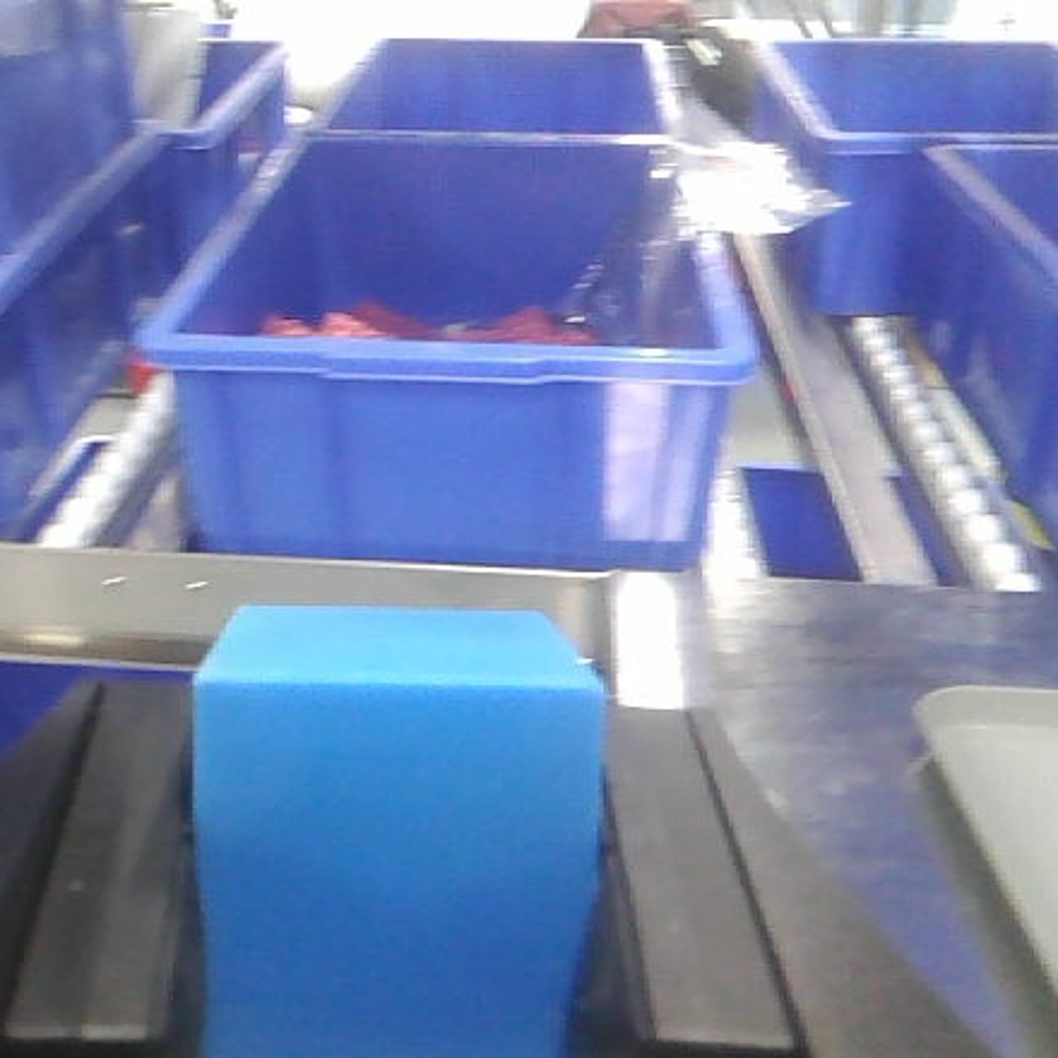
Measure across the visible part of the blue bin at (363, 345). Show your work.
True span ≈ 33.5 cm
Opposite edges: (142, 336), (755, 361)
Apparent span = √((755 − 142)² + (361 − 336)²) = 614 px
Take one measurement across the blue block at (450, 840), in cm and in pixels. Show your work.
True span ≈ 3.4 cm
Opposite edges: (195, 835), (599, 844)
Apparent span = √((599 − 195)² + (844 − 835)²) = 404 px
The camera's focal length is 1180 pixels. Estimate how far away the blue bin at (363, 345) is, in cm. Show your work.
Distance from the camera = focal length × true span / apparent span = 1180 × 33.5 / 614 = 64.4 cm
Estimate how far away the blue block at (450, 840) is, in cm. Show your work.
Distance from the camera = focal length × true span / apparent span = 1180 × 3.4 / 404 = 9.9 cm
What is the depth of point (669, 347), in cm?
82.4
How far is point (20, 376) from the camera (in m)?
0.799
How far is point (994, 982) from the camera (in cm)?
41.6
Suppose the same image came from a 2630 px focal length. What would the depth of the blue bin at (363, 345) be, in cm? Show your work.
Distance from the camera = focal length × true span / apparent span = 2630 × 33.5 / 614 = 143.5 cm
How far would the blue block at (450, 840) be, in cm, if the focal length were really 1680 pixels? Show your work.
Distance from the camera = focal length × true span / apparent span = 1680 × 3.4 / 404 = 14.1 cm
